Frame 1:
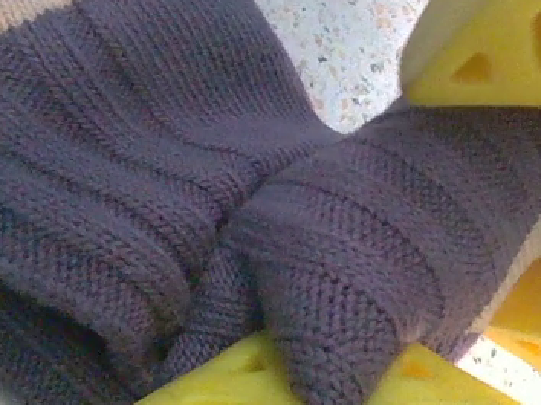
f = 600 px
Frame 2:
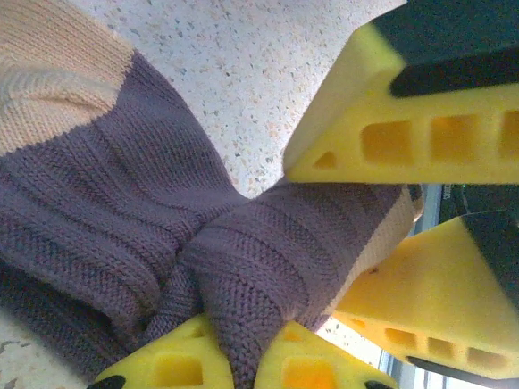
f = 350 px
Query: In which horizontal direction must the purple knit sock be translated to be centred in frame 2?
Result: Right
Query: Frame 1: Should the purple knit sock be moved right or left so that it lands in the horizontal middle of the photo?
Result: Right
